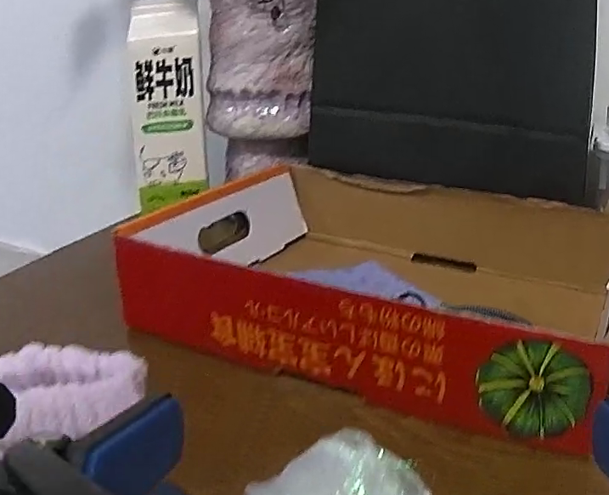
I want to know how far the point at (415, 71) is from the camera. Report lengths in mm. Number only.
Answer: 525
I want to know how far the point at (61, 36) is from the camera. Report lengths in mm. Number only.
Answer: 860
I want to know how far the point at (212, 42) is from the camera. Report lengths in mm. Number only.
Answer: 600
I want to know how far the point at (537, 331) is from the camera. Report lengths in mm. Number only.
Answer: 280
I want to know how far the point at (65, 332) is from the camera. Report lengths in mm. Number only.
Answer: 439
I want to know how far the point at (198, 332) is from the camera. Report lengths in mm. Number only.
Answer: 401
